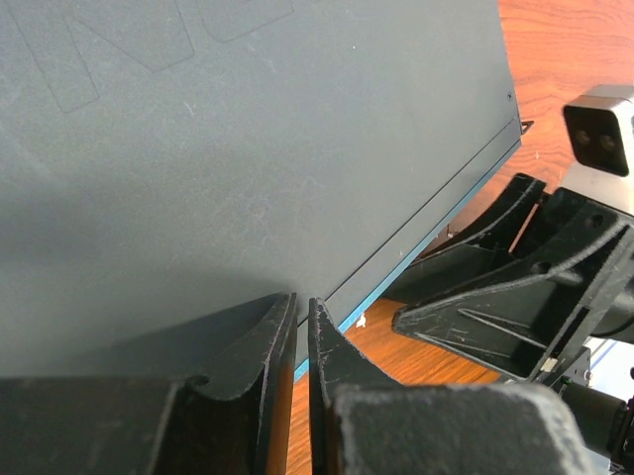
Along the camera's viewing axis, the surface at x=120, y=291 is 113 millimetres out.
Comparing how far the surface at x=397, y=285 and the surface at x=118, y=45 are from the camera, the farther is the surface at x=397, y=285.
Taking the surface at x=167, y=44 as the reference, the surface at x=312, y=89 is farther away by 33 millimetres.
